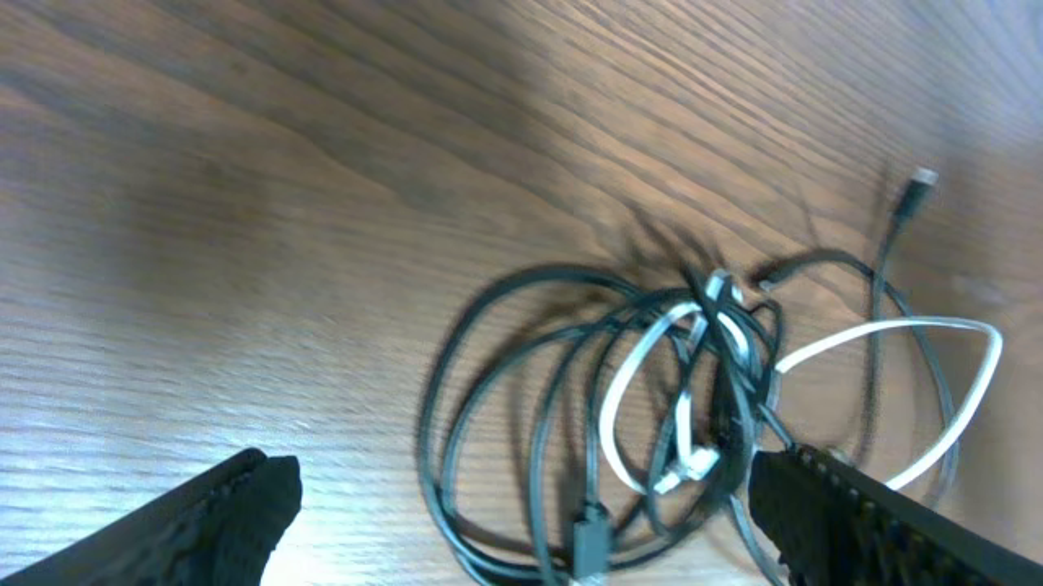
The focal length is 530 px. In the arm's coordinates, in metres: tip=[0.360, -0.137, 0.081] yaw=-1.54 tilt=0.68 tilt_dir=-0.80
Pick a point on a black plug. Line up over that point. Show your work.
Black plug: pixel (592, 526)
Where the gripper would land: (381, 391)
Error right in the picture ≈ 0.076 m
Error up in the picture ≈ -0.056 m
Picture right, in the arm's axes = (cos(yaw), sin(yaw)) = (cos(-1.54), sin(-1.54)) = (0.031, -1.000)
Picture up, in the arm's axes = (-sin(yaw), cos(yaw)) = (1.000, 0.031)
Move = error right × picture right + error up × picture up = 0.076 × (0.031, -1.000) + (-0.056) × (1.000, 0.031) = (-0.054, -0.078) m
Goal = tip + move = (0.360, -0.137) + (-0.054, -0.078) = (0.306, -0.215) m
Distance to move = √((-0.054)² + (-0.078)²) = 0.095 m
Lined up already (within 0.02 m)? 0.095 ≥ 0.02, so no
